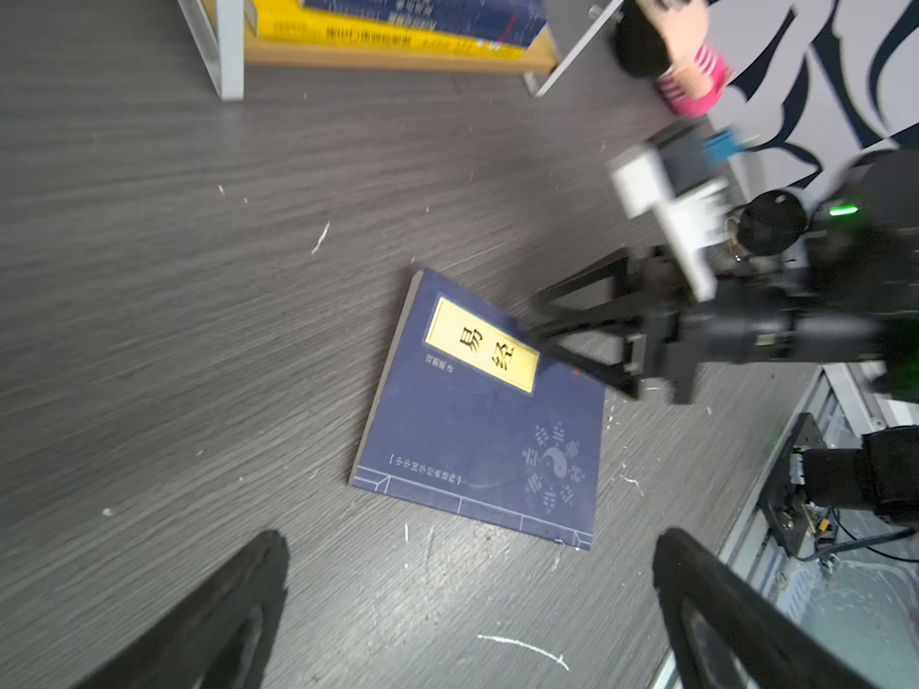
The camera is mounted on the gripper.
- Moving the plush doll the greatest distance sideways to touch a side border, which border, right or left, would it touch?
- left
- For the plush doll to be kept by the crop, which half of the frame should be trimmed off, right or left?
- left
